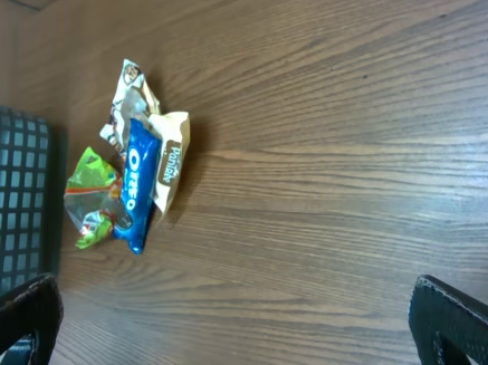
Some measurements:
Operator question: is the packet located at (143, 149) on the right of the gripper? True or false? False
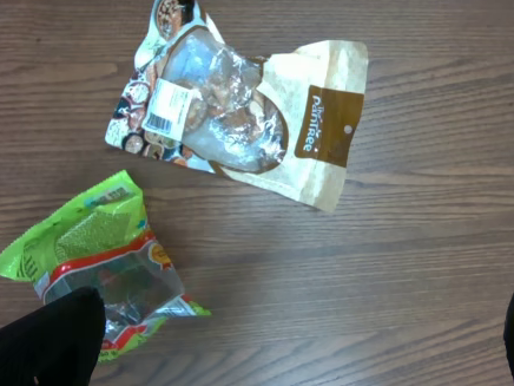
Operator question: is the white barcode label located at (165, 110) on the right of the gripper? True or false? False
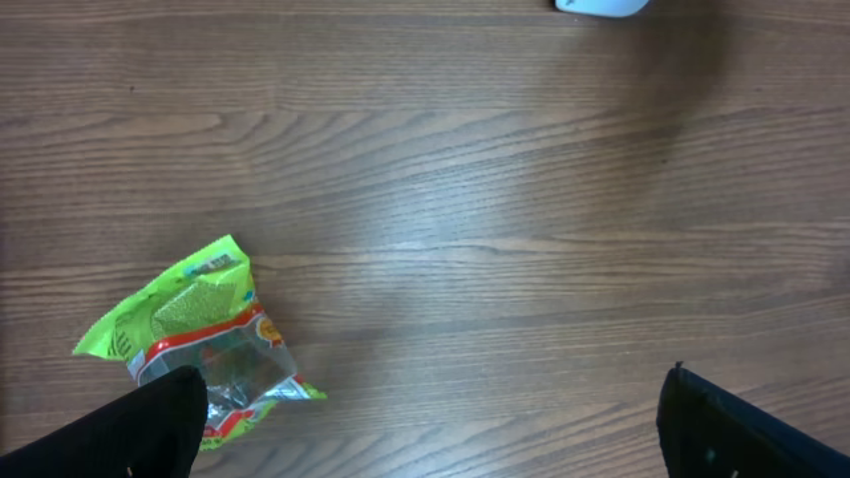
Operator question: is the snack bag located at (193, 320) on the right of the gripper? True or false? False
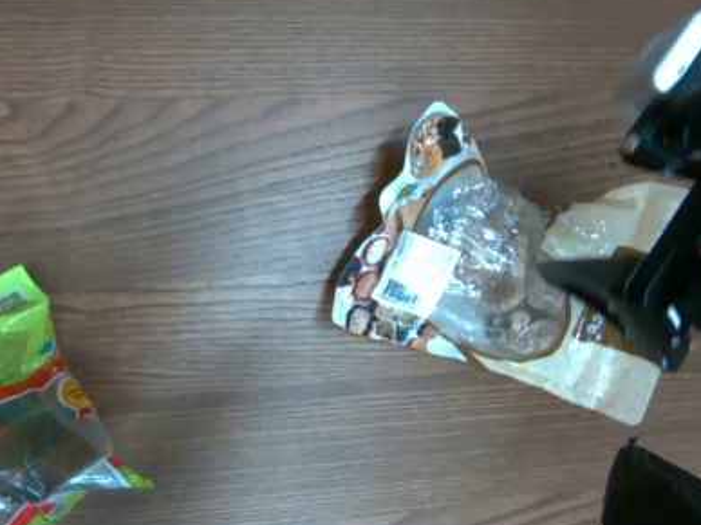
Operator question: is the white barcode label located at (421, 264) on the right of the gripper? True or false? True
